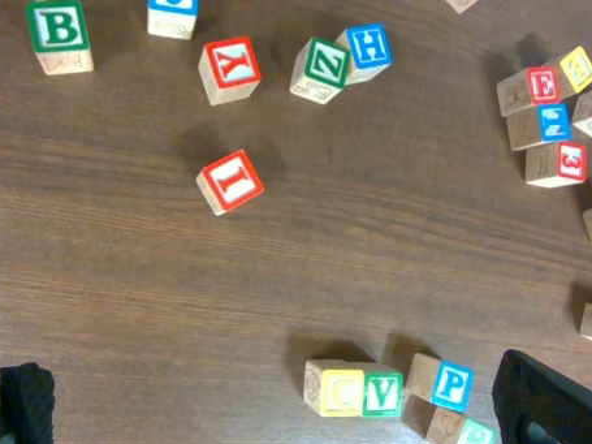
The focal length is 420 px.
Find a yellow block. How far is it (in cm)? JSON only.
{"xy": [577, 65], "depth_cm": 35.2}
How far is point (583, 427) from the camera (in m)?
0.065
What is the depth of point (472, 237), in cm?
35.0
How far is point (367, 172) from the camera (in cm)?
32.6
